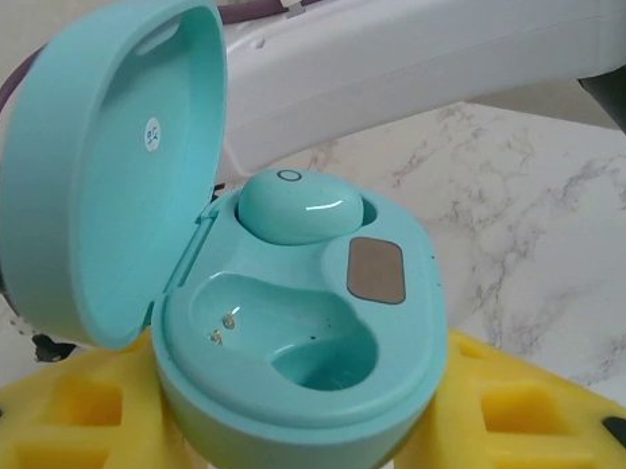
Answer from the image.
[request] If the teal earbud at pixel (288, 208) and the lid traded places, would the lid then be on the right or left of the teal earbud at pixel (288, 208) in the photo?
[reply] right
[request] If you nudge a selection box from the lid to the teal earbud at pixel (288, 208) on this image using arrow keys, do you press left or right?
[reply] right
